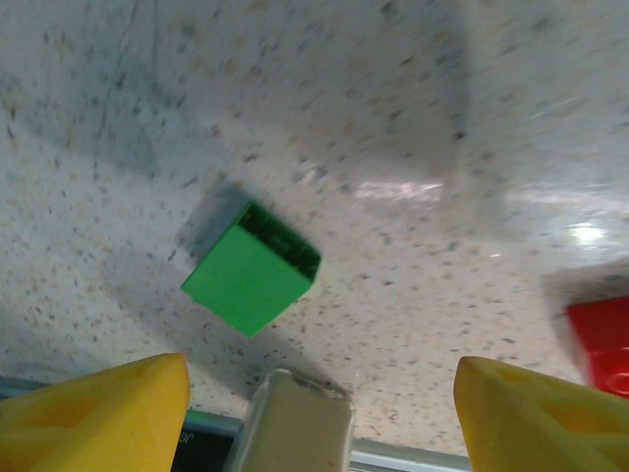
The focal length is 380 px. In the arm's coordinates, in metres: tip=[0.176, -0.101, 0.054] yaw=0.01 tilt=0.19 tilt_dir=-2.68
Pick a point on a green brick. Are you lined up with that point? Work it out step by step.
Green brick: pixel (251, 278)
Spot straight below the gripper: (344, 265)
Error right in the picture ≈ -0.028 m
Error up in the picture ≈ 0.001 m
Picture right, in the arm's axes = (cos(yaw), sin(yaw)) = (cos(0.01), sin(0.01)) = (1.000, 0.010)
Picture up, in the arm's axes = (-sin(yaw), cos(yaw)) = (-0.010, 1.000)
Move = error right × picture right + error up × picture up = -0.028 × (1.000, 0.010) + 0.001 × (-0.010, 1.000) = (-0.028, 0.001) m
New position = tip + move = (0.176, -0.101) + (-0.028, 0.001) = (0.148, -0.100) m
Length of the move = √((-0.028)² + 0.001²) = 0.028 m
Lined up (within 0.02 m)? 0.028 ≥ 0.02, so no
